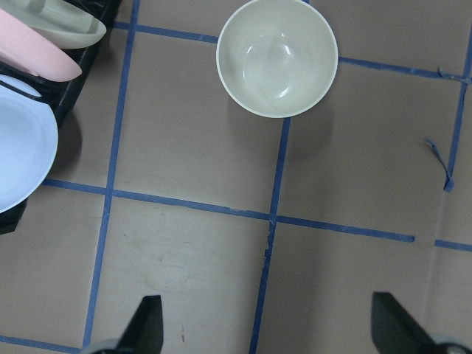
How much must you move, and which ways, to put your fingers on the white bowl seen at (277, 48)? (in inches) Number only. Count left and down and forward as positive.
[-1.6, -8.0, +13.6]

